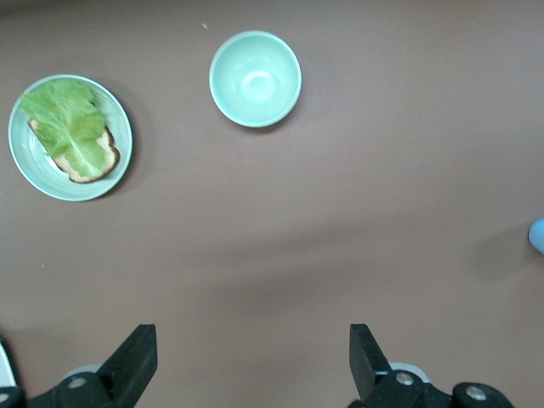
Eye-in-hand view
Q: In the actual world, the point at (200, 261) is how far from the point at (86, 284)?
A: 8.2 in
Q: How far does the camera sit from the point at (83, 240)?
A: 22.4 in
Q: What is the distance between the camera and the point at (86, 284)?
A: 22.7 in
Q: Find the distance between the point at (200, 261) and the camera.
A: 22.3 in
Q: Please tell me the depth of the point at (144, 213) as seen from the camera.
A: 22.1 in
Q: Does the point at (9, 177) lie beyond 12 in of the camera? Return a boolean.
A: true
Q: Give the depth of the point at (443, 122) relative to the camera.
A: 20.9 in
